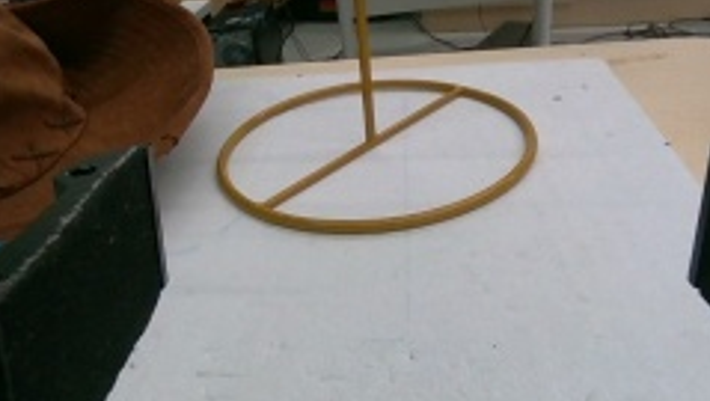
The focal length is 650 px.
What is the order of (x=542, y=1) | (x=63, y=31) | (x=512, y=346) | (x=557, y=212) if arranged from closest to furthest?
1. (x=512, y=346)
2. (x=557, y=212)
3. (x=63, y=31)
4. (x=542, y=1)

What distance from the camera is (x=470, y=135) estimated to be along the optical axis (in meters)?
0.32

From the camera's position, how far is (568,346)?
198 millimetres

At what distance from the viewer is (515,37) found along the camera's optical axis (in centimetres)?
228.4

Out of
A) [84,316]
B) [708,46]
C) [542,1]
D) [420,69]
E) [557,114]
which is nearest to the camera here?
[84,316]

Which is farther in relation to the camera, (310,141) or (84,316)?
(310,141)

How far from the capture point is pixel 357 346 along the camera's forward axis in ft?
0.68

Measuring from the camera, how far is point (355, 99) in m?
0.38

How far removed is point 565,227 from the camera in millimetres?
249

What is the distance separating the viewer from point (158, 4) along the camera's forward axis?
1.177 feet

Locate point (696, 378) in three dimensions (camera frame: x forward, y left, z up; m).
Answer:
(0.182, -0.095, -0.049)

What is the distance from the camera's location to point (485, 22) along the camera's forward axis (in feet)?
8.54

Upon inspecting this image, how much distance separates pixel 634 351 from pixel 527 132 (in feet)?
0.47

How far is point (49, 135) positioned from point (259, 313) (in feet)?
0.56

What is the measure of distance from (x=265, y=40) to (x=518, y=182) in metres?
1.65

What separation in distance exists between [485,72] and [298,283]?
0.726 ft

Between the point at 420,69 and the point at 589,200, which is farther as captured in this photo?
the point at 420,69

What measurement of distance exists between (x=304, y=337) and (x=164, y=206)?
0.12 meters

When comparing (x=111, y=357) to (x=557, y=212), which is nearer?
(x=111, y=357)

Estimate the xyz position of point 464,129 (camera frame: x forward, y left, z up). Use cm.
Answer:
(33.0, -5.7, 3.7)

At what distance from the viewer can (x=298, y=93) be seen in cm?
40.4

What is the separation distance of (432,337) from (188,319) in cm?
8.4

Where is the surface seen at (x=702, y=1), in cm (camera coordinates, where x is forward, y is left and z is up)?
(237.8, -132.0, 75.5)
